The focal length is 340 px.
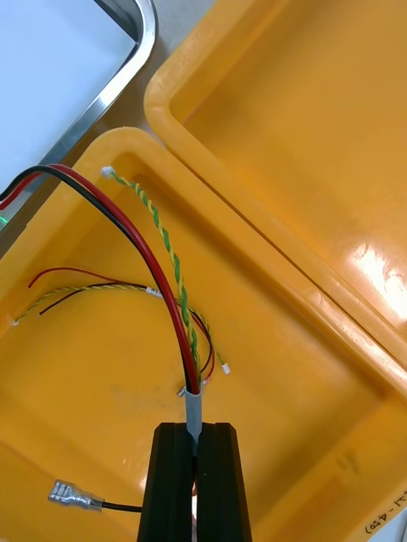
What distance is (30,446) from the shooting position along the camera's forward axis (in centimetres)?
30.4

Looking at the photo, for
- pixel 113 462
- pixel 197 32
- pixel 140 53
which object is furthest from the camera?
pixel 113 462

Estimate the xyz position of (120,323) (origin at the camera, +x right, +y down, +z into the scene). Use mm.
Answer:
(-65, 45, 287)

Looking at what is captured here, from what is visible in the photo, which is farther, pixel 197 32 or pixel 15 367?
pixel 15 367

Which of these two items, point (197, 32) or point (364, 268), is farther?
point (364, 268)

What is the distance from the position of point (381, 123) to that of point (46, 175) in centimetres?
26.5

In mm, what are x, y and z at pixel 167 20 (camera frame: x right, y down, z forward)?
(-22, -191, 252)

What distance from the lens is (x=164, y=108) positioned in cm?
20.0

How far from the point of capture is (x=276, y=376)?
0.302 m

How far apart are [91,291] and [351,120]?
255 millimetres

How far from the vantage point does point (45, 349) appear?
0.289 metres

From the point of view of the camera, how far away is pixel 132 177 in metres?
0.265

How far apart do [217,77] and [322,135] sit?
9.5cm

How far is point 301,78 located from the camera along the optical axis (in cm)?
26.1

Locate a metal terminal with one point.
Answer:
(72, 494)

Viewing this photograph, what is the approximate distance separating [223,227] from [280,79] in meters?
0.140

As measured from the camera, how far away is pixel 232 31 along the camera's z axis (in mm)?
201

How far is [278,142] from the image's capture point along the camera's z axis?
10.56 inches
